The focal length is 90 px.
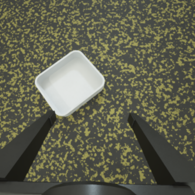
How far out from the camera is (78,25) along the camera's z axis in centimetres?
22.5

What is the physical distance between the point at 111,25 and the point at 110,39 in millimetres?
34

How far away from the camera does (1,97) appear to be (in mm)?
175

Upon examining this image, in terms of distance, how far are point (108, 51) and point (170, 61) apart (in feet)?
0.408

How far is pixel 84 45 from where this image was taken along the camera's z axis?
0.210m

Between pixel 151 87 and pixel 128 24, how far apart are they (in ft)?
0.504

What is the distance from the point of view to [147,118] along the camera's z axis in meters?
0.165

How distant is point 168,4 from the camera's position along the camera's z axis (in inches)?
9.46

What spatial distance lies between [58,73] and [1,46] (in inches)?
6.20

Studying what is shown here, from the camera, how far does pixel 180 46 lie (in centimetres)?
20.8

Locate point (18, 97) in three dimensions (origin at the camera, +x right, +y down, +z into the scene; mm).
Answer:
(-162, 2, 175)

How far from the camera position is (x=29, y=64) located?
7.74 inches

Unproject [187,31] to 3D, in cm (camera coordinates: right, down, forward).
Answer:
(18.9, -13.6, 21.9)

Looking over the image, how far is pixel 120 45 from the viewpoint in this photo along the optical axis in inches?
8.26

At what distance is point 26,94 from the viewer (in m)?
0.177

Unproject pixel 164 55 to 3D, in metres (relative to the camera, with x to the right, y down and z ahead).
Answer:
(0.136, -0.083, 0.203)
